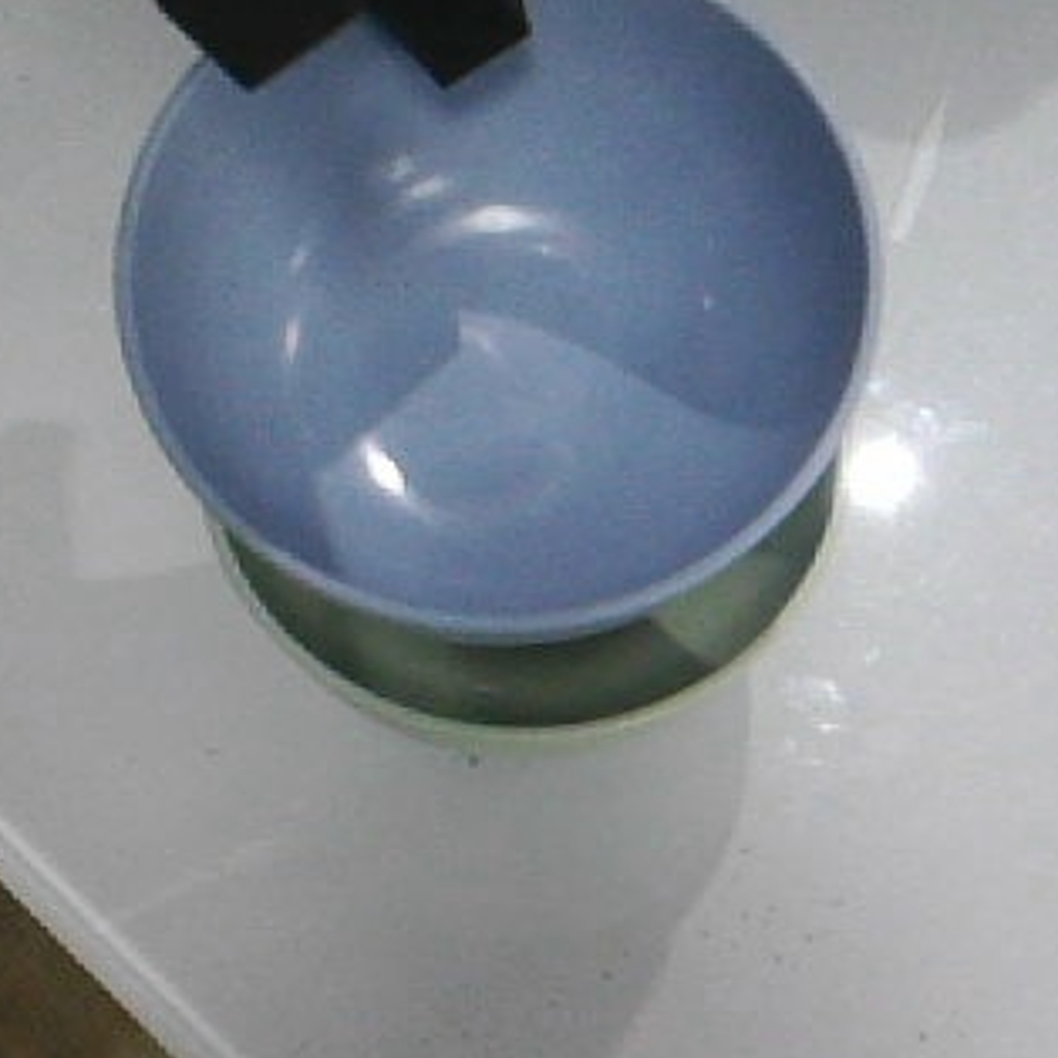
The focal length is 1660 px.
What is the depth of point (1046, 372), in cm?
42.3
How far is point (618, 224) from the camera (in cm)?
35.6
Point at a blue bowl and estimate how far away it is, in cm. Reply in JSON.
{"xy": [500, 348], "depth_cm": 37.3}
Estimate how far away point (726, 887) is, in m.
0.37
